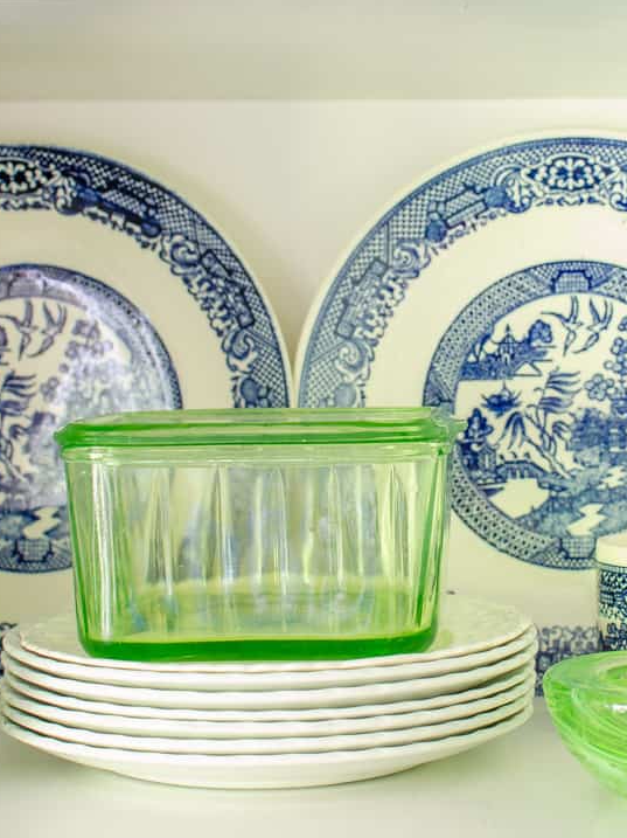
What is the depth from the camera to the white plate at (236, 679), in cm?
74.3
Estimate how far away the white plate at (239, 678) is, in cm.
74.3
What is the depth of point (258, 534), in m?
0.776
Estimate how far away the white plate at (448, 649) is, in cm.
79.4
